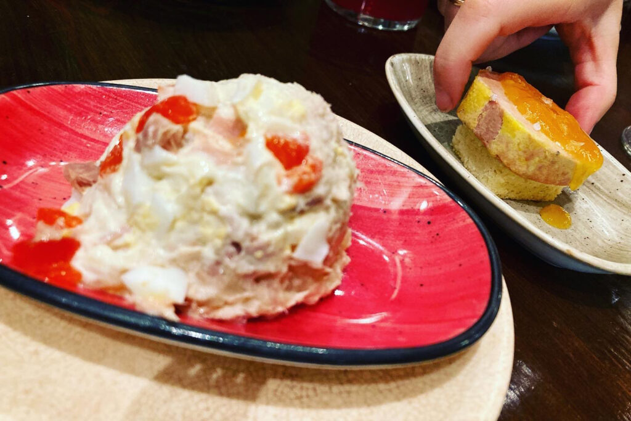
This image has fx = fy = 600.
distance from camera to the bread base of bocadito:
0.256 m.
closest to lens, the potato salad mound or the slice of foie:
The potato salad mound.
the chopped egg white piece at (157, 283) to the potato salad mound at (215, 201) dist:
0.027 m.
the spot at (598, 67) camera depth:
0.300 m.
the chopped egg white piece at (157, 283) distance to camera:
0.157 m.
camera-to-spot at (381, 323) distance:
0.177 m.
